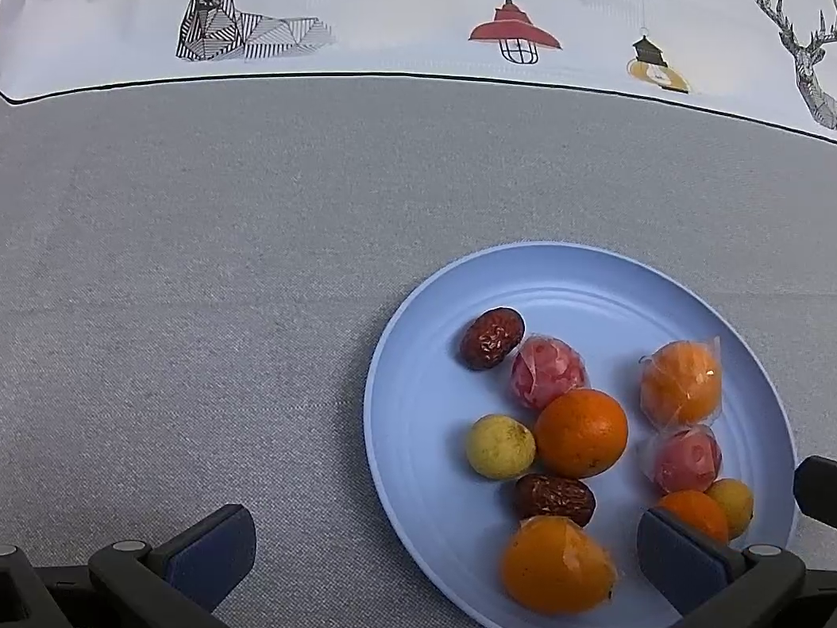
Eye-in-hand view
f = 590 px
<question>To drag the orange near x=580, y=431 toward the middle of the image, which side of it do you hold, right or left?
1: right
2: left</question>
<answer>2</answer>
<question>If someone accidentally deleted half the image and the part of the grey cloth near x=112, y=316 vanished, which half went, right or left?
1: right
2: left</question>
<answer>2</answer>
